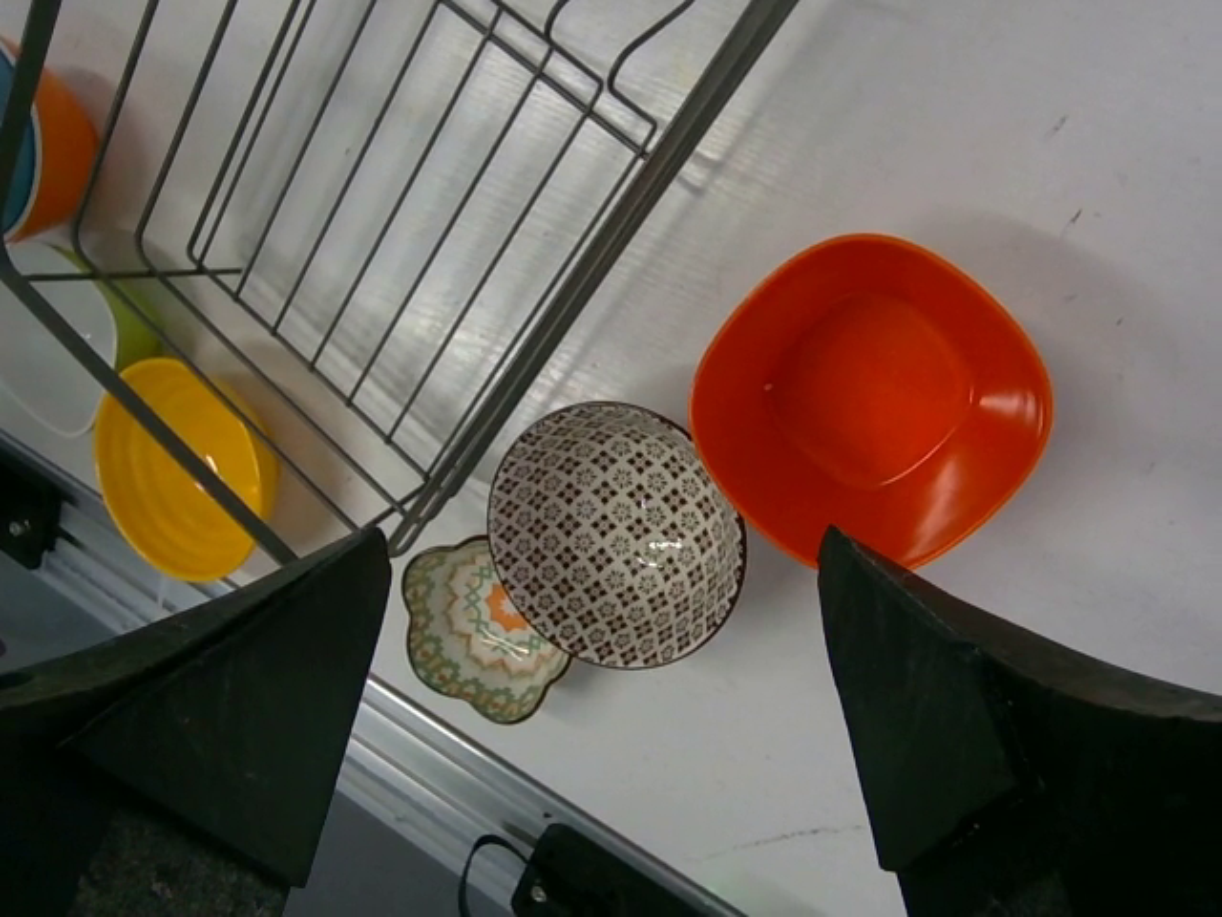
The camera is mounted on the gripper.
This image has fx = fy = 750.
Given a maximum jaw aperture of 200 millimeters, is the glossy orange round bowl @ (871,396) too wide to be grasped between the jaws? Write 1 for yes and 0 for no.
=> 0
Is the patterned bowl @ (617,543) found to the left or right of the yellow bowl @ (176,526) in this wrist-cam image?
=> right
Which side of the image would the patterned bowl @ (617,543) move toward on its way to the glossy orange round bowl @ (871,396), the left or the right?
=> right
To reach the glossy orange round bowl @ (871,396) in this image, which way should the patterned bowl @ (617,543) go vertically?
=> up
